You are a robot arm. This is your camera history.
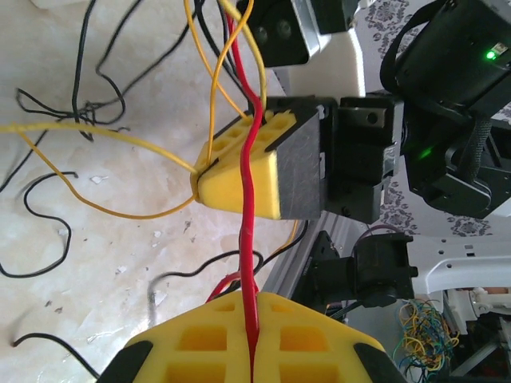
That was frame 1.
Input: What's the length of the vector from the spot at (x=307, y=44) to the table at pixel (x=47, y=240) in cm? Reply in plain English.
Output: It's about 21.5 cm.
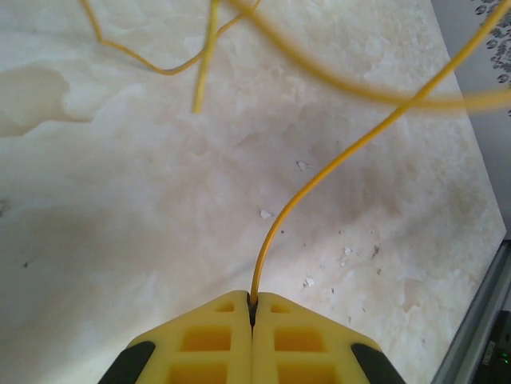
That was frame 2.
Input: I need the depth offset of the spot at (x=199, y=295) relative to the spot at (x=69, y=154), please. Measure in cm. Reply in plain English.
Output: The spot at (x=199, y=295) sits 2.4 cm further back.
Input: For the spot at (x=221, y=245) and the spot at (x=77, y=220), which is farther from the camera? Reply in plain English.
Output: Farther: the spot at (x=221, y=245)
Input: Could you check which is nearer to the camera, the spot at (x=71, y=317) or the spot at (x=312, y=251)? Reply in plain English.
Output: The spot at (x=71, y=317) is closer.
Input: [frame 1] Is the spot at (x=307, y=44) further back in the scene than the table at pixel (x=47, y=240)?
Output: no
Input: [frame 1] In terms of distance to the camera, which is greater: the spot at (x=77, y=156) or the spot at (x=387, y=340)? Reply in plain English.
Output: the spot at (x=387, y=340)
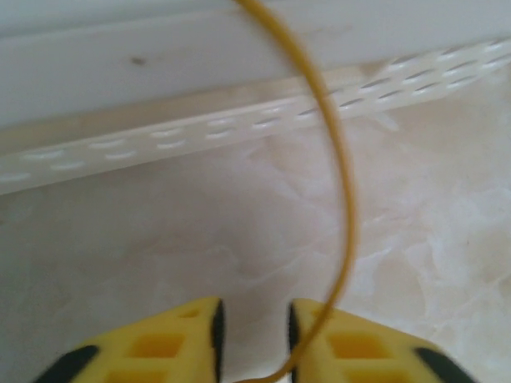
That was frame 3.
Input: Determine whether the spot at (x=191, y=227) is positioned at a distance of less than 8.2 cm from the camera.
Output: no
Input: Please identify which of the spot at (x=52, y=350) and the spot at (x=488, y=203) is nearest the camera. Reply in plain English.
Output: Going with the spot at (x=52, y=350).
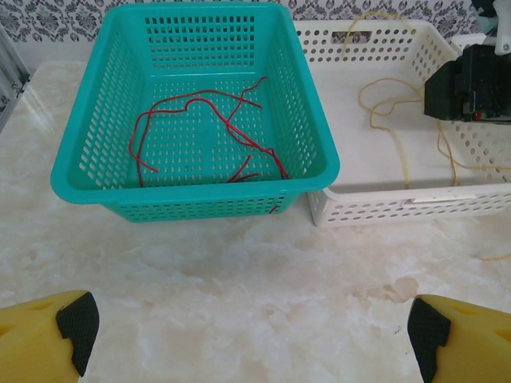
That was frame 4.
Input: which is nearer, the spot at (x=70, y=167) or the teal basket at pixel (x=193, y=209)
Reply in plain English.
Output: The spot at (x=70, y=167) is nearer the lens.
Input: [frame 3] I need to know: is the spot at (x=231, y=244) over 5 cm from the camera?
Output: yes
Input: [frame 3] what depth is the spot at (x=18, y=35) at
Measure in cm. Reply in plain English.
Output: It's roughly 11.6 cm from the lens.
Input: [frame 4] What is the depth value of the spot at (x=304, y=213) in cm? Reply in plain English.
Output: It's roughly 38.4 cm from the lens.
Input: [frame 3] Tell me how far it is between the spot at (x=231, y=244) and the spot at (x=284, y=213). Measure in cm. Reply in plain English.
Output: Approximately 2.3 cm.
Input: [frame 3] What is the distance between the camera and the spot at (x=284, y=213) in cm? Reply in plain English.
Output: Its depth is about 12.3 cm.
